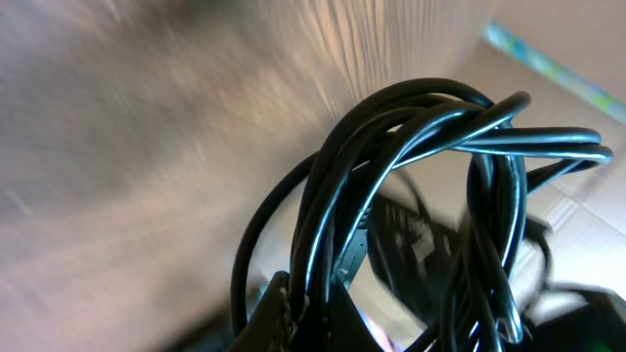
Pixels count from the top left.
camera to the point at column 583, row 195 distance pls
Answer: About 80.3 centimeters.
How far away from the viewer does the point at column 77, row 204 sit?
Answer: About 11.1 centimeters.
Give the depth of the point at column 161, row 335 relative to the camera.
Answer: About 29.8 centimeters.
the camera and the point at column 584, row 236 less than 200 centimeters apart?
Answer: Yes.
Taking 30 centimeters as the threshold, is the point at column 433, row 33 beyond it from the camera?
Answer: Yes.
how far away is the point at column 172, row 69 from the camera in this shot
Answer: About 10.6 centimeters.
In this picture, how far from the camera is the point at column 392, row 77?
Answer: About 35.3 centimeters.
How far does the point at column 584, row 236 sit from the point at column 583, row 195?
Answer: About 10.7 centimeters.
